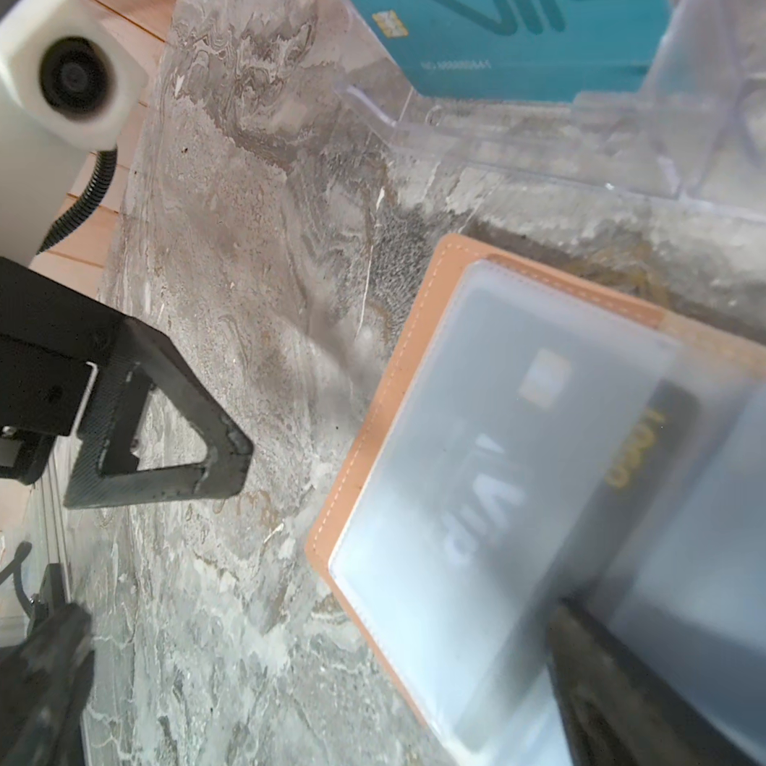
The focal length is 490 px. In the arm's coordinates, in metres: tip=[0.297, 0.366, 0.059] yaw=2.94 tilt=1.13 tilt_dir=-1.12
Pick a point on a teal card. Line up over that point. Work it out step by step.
Teal card: at (501, 11)
Going straight down, the gripper lands at: (451, 615)
Gap right in the image ≈ 0.047 m
Gap up in the image ≈ 0.117 m
Image right, in the arm's axes = (cos(yaw), sin(yaw)) = (cos(2.94), sin(2.94)) = (-0.980, 0.200)
Image up, in the arm's axes = (-sin(yaw), cos(yaw)) = (-0.200, -0.980)
Move = gap right × image right + gap up × image up = 0.047 × (-0.980, 0.200) + 0.117 × (-0.200, -0.980) = (-0.069, -0.105) m
New position = tip + move = (0.297, 0.366) + (-0.069, -0.105) = (0.228, 0.261) m
Length of the move = √((-0.069)² + (-0.105)²) = 0.126 m
Lined up to begin with (within 0.02 m)? 0.126 ≥ 0.02, so no
